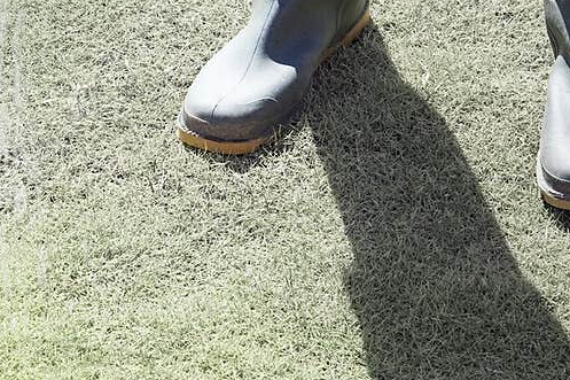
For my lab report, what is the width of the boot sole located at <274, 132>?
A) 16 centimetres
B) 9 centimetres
B
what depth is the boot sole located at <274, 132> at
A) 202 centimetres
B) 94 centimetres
A
